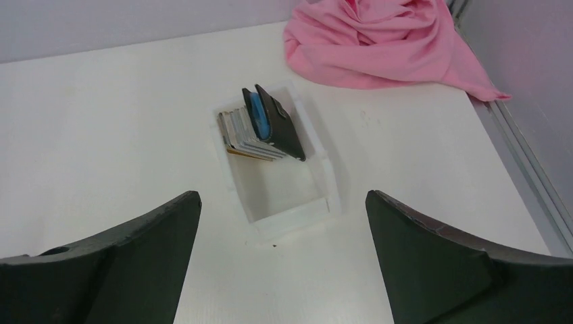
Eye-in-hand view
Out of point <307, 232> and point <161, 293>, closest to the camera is point <161, 293>.
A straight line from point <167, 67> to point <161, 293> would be 49.4 cm long.
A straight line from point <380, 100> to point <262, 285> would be 32.6 cm long.
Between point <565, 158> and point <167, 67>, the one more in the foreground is point <565, 158>.
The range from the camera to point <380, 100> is 46.3 cm.
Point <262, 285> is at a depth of 35.4 cm.
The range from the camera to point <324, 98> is 47.0 cm.
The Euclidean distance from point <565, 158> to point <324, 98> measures 34.9 cm.
